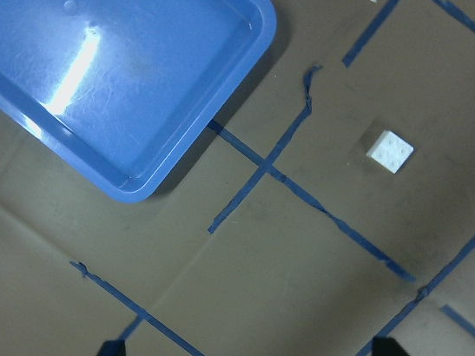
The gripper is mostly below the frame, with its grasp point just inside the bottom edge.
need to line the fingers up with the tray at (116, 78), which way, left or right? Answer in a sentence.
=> That's left.
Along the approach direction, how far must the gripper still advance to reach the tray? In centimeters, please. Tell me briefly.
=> 30.8 centimetres or so.
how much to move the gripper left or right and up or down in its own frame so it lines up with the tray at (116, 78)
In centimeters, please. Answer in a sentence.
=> Move the gripper 12.5 centimetres left and 17.0 centimetres up.
